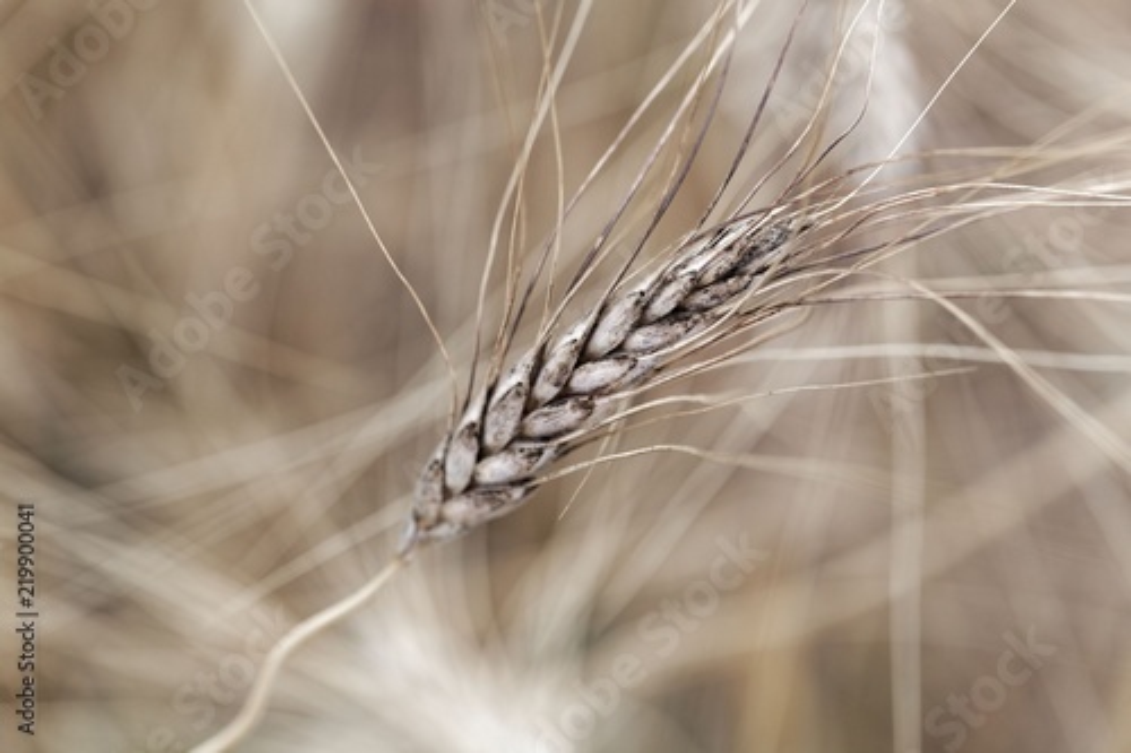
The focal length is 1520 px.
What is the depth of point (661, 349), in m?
0.208
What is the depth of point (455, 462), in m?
0.221
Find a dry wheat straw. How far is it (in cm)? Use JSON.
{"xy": [589, 376], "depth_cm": 21.0}
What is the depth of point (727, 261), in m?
0.203
